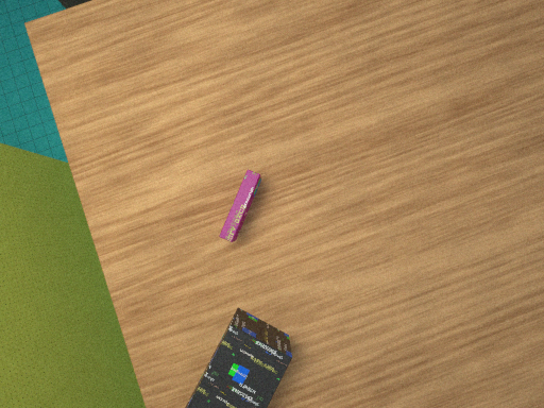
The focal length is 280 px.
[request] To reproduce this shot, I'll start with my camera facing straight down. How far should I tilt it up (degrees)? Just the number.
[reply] 4
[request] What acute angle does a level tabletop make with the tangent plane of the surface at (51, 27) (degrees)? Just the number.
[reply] 0
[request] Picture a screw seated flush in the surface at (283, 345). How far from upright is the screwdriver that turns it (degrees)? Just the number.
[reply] 90
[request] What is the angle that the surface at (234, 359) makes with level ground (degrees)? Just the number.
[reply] 0
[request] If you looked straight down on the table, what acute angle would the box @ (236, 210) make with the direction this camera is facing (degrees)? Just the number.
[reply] 22
